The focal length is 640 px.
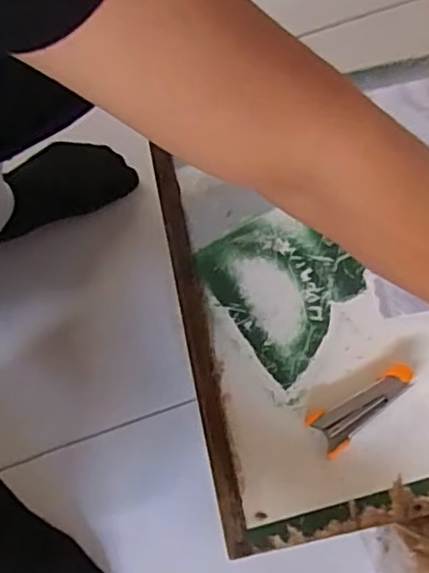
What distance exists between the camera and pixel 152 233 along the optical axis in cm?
73.6

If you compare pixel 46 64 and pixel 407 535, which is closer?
pixel 46 64

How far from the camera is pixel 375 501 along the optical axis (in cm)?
48.1

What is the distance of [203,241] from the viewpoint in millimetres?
563

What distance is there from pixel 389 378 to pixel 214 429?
5.71 inches

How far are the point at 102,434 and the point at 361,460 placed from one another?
296 millimetres

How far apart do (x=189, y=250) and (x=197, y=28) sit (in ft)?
1.049

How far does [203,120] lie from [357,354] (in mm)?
311

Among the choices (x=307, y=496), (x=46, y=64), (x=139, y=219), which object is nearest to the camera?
(x=46, y=64)

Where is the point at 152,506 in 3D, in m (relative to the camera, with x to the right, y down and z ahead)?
(-0.062, 0.222, 0.647)

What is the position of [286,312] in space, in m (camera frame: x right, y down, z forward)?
(0.061, 0.023, 0.537)

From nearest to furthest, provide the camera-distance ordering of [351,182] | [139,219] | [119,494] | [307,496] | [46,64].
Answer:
[46,64], [351,182], [307,496], [119,494], [139,219]

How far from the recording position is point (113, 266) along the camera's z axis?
28.85 inches

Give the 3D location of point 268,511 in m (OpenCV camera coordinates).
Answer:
(0.041, 0.174, 0.490)

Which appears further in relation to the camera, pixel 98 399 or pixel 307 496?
pixel 98 399

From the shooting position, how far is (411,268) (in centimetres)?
32.9

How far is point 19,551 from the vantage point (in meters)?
0.619

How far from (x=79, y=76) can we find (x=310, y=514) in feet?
1.207

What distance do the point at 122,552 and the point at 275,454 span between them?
0.227m

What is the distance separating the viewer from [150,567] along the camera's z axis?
2.041 feet

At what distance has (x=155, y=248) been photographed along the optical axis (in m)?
0.729

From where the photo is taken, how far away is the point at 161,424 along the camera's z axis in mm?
676

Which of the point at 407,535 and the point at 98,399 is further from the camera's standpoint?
the point at 98,399
